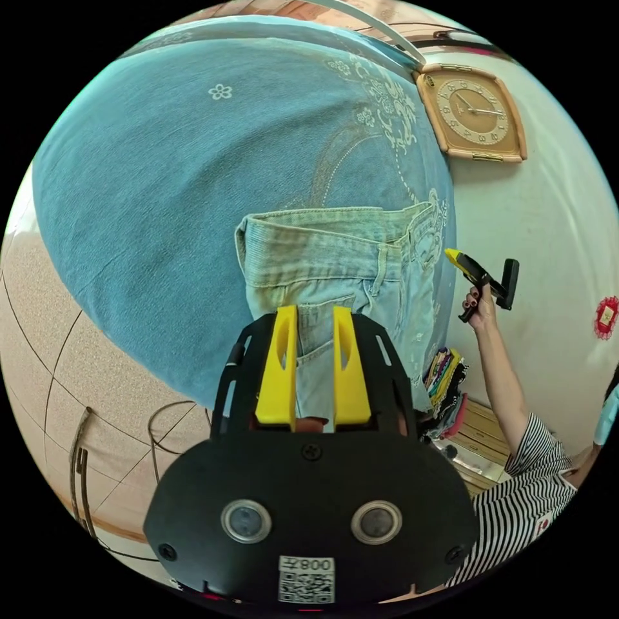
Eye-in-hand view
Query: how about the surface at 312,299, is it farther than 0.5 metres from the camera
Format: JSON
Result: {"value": false}
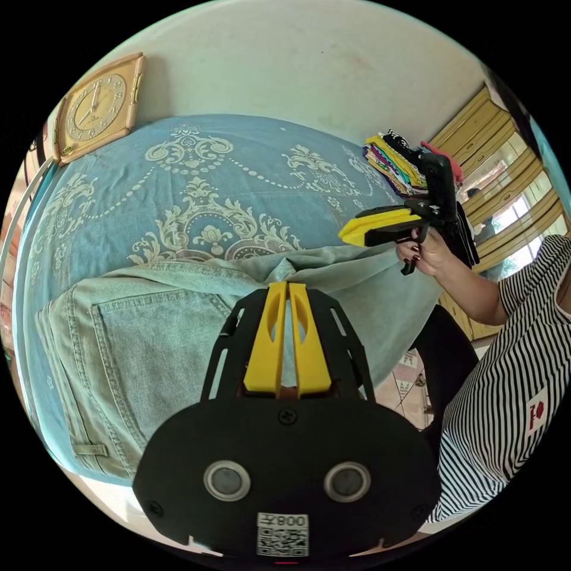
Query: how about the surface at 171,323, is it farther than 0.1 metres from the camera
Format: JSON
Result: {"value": true}
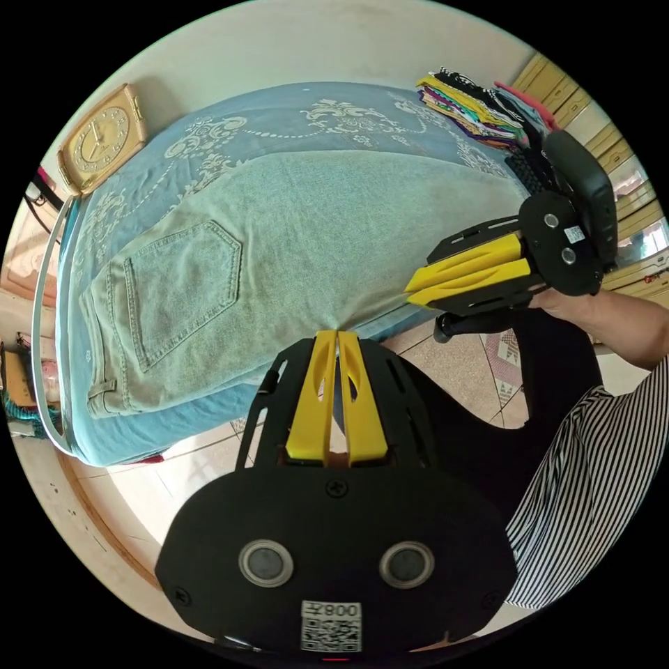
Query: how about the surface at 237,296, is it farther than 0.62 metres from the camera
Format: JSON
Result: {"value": false}
